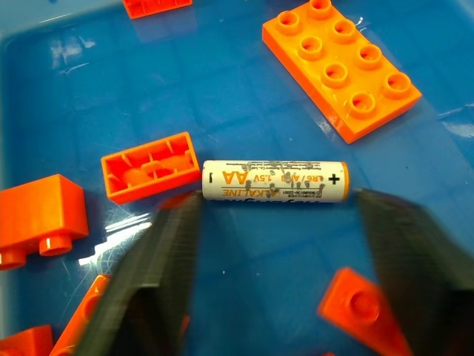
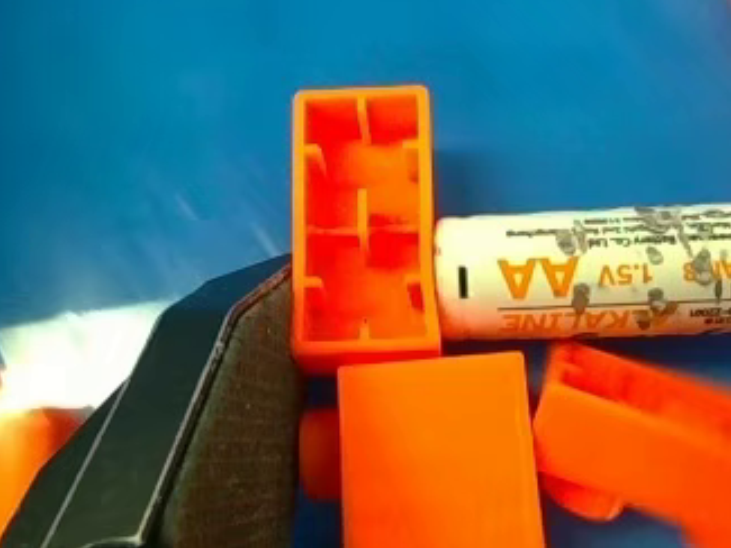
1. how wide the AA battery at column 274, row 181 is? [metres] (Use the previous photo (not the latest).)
Approximately 0.014 m.
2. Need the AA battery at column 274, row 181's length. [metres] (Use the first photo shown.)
My estimate is 0.051 m.
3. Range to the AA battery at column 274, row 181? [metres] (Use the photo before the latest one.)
0.100 m from the camera.
